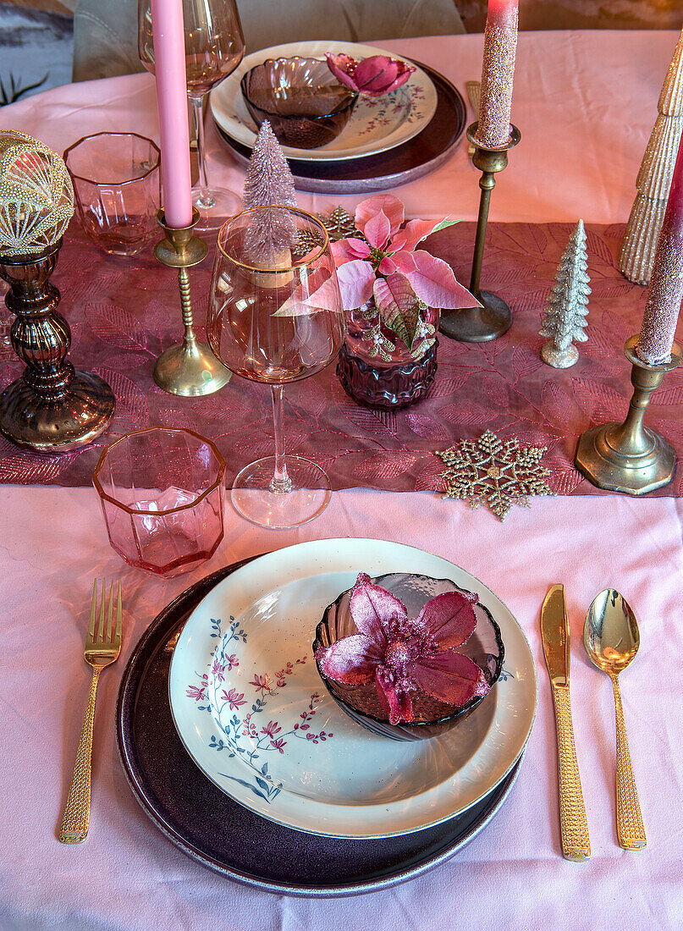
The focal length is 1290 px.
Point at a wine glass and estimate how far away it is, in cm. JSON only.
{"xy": [277, 341], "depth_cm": 95.7}
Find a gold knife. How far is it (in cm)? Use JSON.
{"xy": [564, 726], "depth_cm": 88.7}
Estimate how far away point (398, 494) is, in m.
1.07
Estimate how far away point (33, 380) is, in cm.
111.0
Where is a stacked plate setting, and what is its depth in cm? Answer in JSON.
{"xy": [303, 736], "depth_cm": 87.3}
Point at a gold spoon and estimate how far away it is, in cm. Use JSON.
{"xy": [614, 659], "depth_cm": 93.2}
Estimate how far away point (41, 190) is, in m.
0.99
